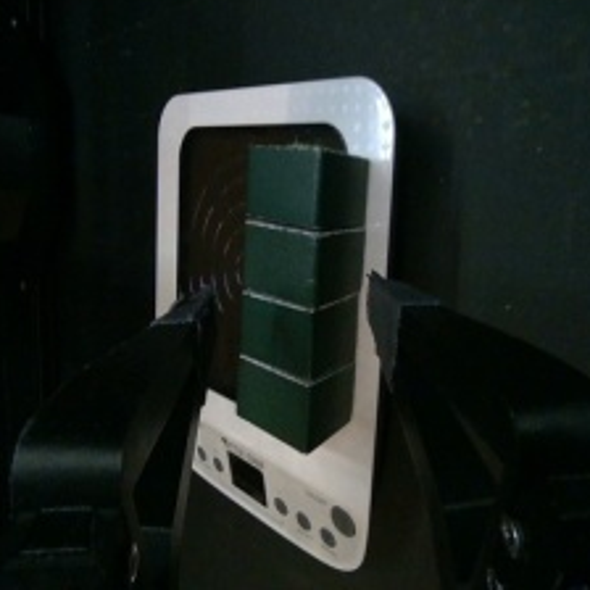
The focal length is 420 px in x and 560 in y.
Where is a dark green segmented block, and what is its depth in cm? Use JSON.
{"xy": [304, 414], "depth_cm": 15.9}
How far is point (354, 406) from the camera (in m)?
0.184
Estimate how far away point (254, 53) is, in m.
0.251
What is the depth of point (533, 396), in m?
0.074
